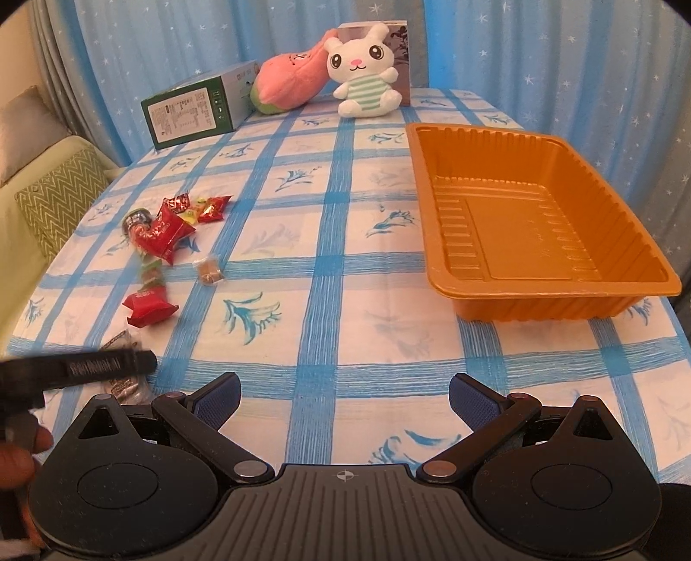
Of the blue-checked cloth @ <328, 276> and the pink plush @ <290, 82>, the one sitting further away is the pink plush.
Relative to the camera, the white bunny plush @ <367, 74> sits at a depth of 47 centimeters.
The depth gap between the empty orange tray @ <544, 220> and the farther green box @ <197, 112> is 23 centimeters.
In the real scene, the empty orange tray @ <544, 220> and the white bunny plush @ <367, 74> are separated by 39 centimeters, point to point.
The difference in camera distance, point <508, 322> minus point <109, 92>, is -66 centimeters.
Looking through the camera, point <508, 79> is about 61 centimeters away.
